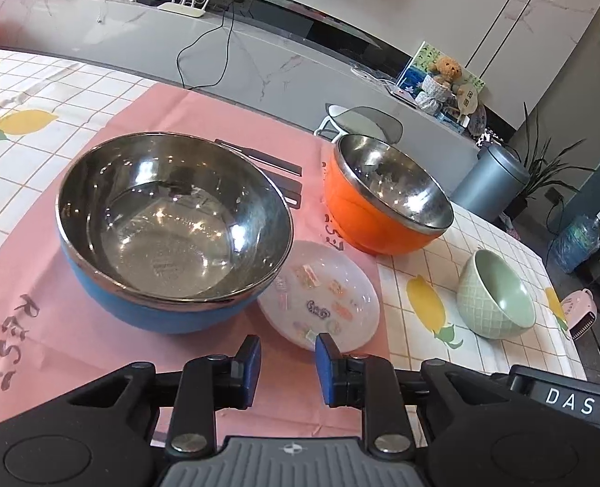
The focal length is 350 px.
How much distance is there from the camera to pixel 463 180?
1432 mm

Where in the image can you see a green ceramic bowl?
[496,300]

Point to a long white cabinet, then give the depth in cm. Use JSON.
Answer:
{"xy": [151, 29], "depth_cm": 112.0}

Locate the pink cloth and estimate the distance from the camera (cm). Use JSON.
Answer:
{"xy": [35, 303], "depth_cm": 15.4}

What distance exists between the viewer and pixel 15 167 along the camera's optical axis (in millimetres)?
206

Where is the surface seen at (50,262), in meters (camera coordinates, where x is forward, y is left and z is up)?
(0.175, 0.156, -0.010)

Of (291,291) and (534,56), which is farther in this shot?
(534,56)

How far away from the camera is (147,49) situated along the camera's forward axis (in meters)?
1.178

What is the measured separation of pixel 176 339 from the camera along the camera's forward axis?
183 mm

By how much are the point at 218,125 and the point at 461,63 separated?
1.501 metres

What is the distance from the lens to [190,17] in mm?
1095

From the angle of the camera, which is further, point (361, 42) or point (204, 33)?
point (361, 42)

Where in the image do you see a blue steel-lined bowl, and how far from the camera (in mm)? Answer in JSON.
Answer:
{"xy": [169, 233], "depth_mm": 186}

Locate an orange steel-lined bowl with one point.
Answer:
(383,196)

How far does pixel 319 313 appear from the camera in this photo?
23.7 centimetres

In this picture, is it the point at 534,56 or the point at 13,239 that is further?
the point at 534,56

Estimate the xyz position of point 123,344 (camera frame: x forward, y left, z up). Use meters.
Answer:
(0.165, 0.097, -0.055)

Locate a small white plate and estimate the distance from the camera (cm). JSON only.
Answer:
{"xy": [320, 296], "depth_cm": 24.9}

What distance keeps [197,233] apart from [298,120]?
4.272 ft

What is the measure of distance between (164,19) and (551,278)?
2.320 metres

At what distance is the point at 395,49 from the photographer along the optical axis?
54.13 inches

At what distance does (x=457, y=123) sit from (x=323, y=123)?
26.74 inches

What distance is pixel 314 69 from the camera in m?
1.238
